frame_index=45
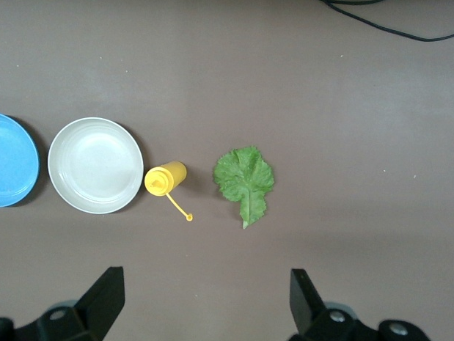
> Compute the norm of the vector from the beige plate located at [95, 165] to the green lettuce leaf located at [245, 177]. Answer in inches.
about 12.4 inches
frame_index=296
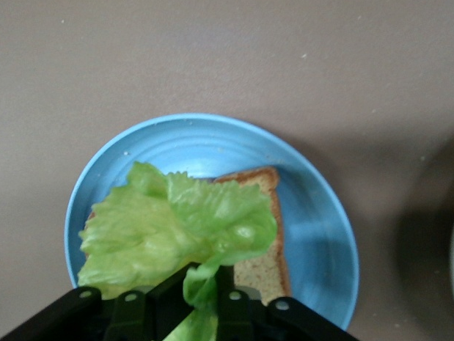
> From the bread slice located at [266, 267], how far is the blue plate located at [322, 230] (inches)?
about 1.6 inches
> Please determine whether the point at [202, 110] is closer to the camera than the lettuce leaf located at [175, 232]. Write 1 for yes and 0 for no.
0
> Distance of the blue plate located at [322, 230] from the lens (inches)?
about 6.9 inches
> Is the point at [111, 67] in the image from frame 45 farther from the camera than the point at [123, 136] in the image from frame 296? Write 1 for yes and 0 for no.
1
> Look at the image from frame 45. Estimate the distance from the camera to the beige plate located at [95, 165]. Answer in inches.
about 23.6 inches
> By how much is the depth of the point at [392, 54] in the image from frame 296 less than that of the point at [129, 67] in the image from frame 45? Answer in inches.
16.1 inches
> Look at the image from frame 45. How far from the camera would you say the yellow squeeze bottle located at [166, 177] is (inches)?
about 17.7 inches
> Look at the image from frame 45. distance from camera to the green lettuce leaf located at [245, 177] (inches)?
about 22.8 inches
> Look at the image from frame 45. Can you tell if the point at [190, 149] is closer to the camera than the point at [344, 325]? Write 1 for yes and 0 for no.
0
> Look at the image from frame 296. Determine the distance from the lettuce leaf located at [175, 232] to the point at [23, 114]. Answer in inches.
about 7.0 inches
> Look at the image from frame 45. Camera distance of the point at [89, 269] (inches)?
about 24.9 inches
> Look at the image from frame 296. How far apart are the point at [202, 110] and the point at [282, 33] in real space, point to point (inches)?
about 2.8 inches
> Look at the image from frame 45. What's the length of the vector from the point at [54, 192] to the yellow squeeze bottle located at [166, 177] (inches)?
about 12.9 inches
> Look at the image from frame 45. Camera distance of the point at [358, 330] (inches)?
about 3.9 inches
